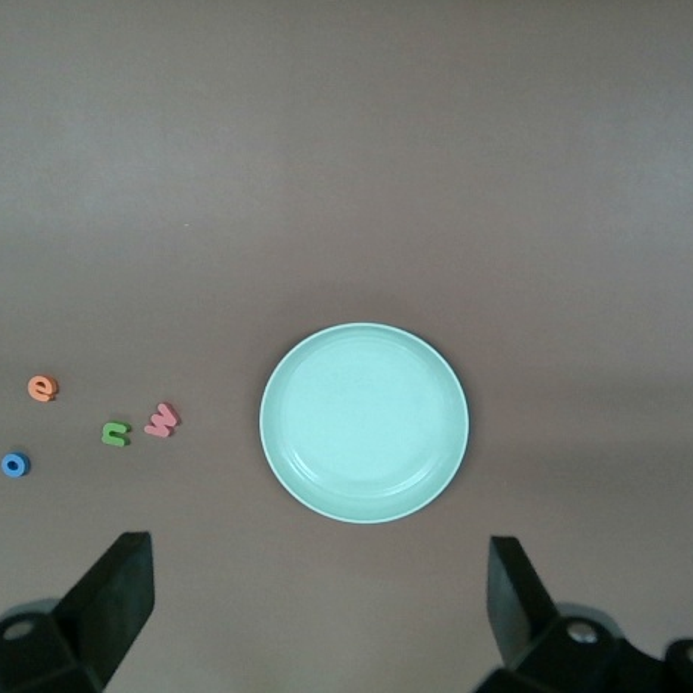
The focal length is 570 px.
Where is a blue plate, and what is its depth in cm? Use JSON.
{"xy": [364, 409], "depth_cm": 56.1}
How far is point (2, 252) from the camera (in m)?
0.556
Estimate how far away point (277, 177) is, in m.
0.530
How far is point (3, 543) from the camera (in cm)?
60.9
